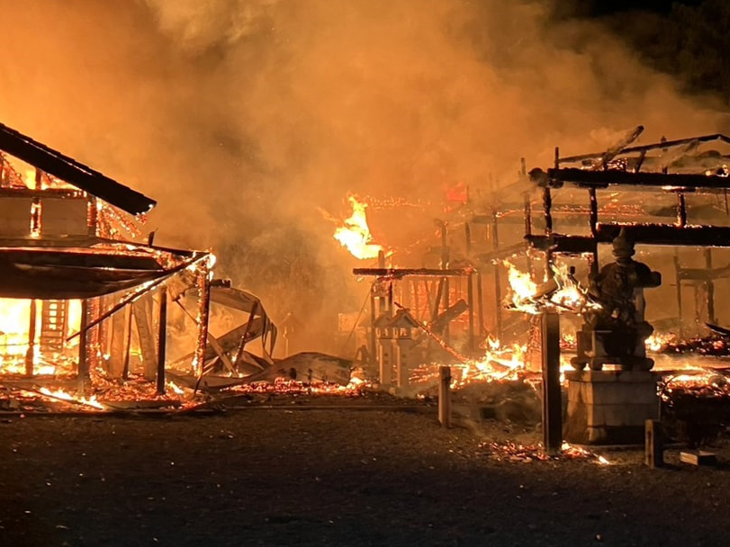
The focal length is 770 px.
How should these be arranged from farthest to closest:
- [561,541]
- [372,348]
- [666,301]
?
1. [666,301]
2. [372,348]
3. [561,541]

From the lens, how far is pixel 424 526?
6.64m

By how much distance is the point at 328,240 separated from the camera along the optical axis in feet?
122

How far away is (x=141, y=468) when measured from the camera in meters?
8.60

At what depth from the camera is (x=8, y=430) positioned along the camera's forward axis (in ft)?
35.4

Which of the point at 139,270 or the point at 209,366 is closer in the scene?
the point at 139,270

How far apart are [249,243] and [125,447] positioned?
95.3 ft

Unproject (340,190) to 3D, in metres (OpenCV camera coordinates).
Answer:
(-1.12, -3.78, 34.73)

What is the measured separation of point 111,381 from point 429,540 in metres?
12.2

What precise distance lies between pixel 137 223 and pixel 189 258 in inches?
292

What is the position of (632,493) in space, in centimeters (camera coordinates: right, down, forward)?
(274, 226, 829)

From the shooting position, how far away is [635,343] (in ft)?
37.8

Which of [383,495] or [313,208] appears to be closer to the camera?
[383,495]

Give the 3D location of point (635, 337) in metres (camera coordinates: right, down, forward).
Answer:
(3.86, 0.91, 11.47)

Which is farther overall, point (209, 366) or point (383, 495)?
point (209, 366)

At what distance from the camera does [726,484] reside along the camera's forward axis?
8881 millimetres

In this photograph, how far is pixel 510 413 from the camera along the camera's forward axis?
13518mm

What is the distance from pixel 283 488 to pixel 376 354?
44.8ft

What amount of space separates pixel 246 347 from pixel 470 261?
10072 millimetres

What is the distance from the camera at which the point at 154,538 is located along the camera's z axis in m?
5.88

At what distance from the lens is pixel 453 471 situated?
9085mm

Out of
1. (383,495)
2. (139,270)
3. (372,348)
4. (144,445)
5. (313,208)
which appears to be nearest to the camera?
(383,495)

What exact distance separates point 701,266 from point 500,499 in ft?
74.2
